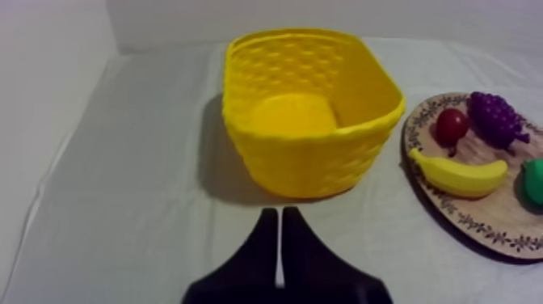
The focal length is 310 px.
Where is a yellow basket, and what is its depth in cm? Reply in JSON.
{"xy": [313, 62], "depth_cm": 46.6}
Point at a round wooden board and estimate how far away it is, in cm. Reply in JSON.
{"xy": [493, 217], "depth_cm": 31.6}
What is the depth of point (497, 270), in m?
0.270
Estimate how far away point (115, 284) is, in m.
0.287
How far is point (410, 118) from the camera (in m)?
0.441
